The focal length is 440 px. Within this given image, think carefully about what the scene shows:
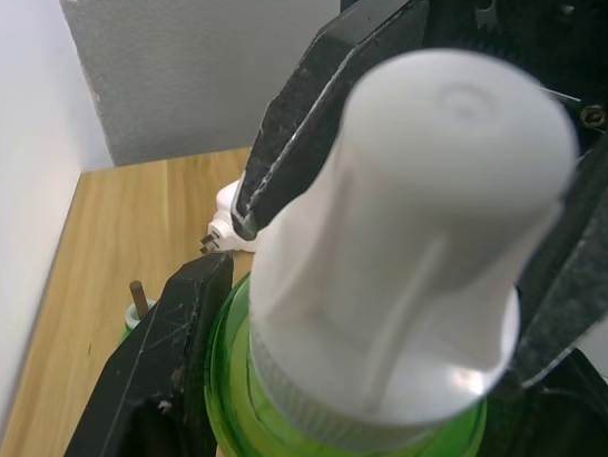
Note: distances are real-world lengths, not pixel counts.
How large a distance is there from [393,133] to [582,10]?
6.7cm

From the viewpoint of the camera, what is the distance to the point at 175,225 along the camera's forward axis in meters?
0.413

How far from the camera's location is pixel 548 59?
94 mm

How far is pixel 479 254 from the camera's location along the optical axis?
0.160 ft

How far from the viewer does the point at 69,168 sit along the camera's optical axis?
0.467 meters

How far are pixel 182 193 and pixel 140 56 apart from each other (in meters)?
0.259

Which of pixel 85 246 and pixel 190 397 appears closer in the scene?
pixel 190 397

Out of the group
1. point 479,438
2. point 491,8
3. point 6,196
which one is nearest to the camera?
point 479,438

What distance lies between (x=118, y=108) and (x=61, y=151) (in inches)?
7.70

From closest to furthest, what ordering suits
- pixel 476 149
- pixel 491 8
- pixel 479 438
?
pixel 476 149, pixel 479 438, pixel 491 8

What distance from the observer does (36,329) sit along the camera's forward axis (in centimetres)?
32.0

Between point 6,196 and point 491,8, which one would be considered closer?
point 491,8

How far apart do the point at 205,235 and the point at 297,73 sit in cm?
33.8

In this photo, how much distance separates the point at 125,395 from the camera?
0.057 meters

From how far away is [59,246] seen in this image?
390mm

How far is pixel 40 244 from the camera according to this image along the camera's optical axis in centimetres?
36.1

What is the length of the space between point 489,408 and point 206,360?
43mm

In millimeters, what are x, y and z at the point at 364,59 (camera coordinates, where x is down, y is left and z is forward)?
(-29, -11, 77)

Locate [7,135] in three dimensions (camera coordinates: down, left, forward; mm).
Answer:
(-73, 233, 335)

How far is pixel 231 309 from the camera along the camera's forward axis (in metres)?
0.069

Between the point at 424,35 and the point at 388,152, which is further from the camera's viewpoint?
the point at 424,35

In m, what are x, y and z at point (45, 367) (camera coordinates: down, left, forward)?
(0.092, 0.171, 0.285)
